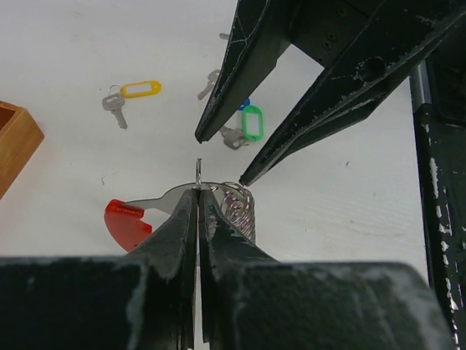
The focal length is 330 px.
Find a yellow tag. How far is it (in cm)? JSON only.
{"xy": [145, 88], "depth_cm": 38.9}
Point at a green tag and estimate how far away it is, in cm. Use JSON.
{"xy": [253, 117], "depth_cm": 36.2}
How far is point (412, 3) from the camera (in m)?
0.097
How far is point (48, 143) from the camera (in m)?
0.348
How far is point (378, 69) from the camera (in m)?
0.113
